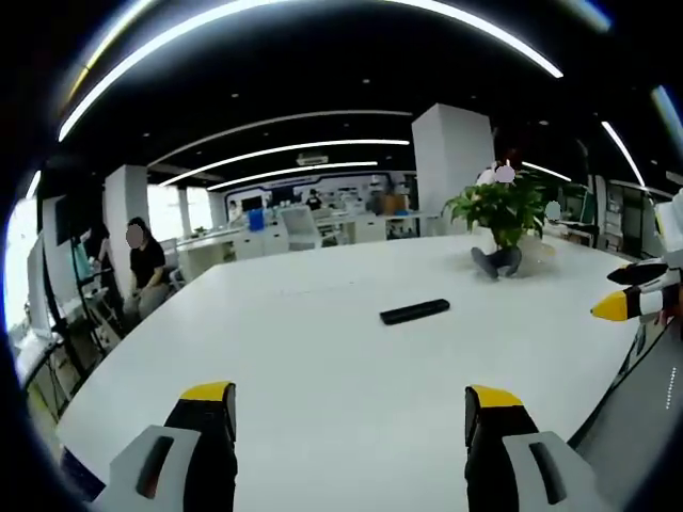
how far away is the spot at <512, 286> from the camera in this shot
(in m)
0.496
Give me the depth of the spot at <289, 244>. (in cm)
232.3
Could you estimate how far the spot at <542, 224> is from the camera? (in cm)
56.8
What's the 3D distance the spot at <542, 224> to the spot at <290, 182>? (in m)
5.708
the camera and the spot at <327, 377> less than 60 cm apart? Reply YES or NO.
YES
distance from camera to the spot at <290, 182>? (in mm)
5319
